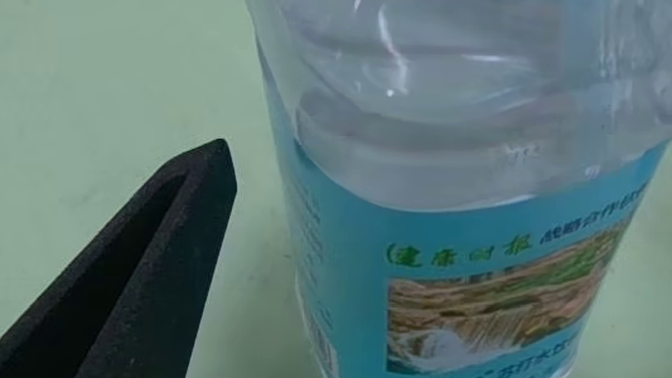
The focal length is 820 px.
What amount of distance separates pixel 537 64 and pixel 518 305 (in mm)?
51

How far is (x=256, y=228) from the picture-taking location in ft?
0.740

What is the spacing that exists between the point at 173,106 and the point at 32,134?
3.9cm

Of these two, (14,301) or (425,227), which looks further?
(14,301)

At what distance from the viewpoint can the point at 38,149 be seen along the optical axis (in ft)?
0.802

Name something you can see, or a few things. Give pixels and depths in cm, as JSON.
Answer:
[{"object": "bottle", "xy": [479, 119], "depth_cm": 9.4}]

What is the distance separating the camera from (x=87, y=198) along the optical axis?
234mm

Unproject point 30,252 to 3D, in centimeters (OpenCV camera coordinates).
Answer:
(-7.7, 1.7, 22.5)

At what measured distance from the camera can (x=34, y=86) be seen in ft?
0.848

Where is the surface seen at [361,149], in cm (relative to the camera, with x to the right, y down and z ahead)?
(0.3, -0.5, 10.0)

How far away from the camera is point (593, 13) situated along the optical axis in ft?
0.289

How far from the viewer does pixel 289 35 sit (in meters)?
0.097

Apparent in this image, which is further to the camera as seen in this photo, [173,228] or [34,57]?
[34,57]

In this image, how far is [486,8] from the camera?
88 mm

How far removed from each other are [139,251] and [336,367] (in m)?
0.072

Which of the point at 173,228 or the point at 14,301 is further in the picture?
the point at 14,301

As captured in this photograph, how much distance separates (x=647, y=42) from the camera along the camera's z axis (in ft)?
0.299
